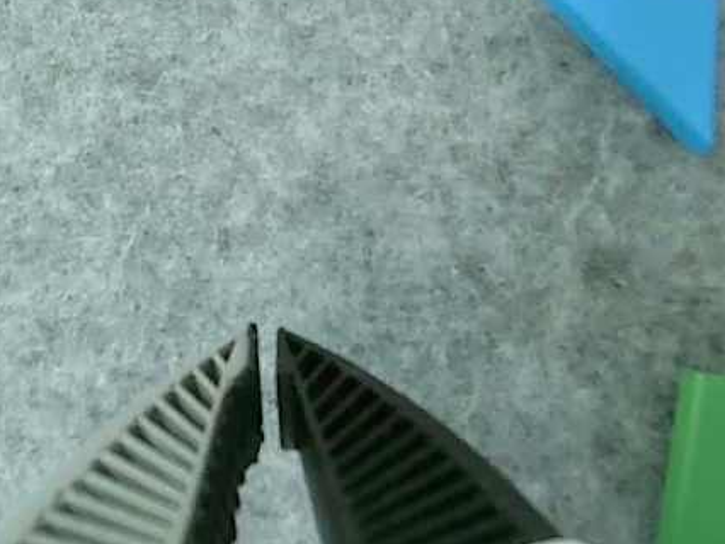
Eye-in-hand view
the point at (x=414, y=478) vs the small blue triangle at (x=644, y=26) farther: the small blue triangle at (x=644, y=26)
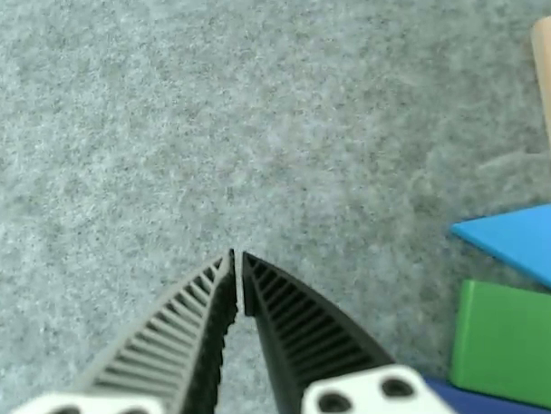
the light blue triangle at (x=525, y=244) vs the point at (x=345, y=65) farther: the point at (x=345, y=65)
